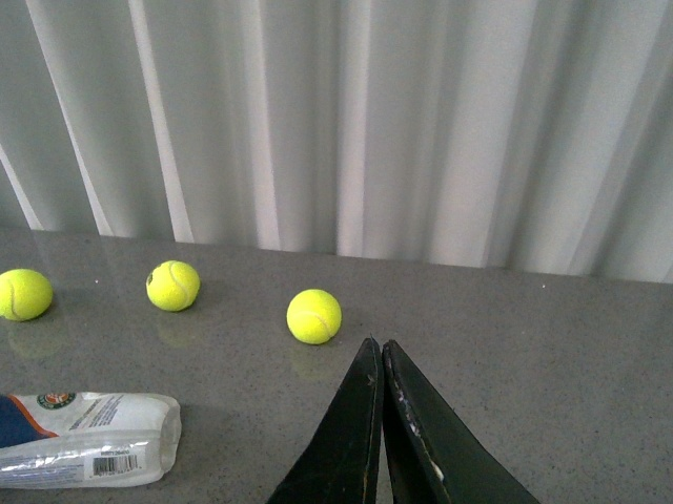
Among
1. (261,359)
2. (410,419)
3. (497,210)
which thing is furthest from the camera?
(497,210)

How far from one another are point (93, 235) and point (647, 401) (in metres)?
0.862

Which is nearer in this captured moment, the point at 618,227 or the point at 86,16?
the point at 86,16

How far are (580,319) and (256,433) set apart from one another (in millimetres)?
466

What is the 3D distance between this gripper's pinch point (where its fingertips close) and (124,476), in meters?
0.334

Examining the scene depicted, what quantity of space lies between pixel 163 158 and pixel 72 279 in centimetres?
23.3

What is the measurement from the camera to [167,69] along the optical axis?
574 mm

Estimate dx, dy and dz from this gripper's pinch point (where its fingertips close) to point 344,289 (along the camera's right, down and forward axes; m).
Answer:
(0.003, 0.026, 0.534)

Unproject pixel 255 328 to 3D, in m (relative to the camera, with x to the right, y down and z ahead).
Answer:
(-0.108, 0.094, 0.551)

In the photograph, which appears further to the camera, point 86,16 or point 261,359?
point 86,16

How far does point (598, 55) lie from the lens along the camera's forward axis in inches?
20.91

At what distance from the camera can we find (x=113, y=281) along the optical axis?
632 mm

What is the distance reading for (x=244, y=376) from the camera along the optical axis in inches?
18.88

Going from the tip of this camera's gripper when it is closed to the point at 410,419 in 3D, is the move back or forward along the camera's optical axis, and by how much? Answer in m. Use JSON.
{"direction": "back", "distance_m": 0.027}

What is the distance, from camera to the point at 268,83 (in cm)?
57.2

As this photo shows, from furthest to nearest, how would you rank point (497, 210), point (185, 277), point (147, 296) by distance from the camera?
point (497, 210) > point (147, 296) > point (185, 277)

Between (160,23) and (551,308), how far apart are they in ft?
2.188

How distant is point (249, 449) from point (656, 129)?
66.8 cm

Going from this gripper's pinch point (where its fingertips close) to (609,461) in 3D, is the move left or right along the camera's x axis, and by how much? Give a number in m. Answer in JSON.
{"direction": "right", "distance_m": 0.254}

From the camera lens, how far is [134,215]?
74.0 centimetres

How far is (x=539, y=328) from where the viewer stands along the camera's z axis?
569 millimetres

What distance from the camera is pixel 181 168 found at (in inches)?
25.88

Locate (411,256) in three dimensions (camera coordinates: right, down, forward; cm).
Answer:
(13.2, -0.1, 74.1)

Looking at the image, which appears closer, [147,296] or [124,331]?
[124,331]

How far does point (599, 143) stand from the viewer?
1.900 feet

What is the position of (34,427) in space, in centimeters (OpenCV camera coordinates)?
(-25.1, 14.2, 34.3)

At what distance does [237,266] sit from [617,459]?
0.547m
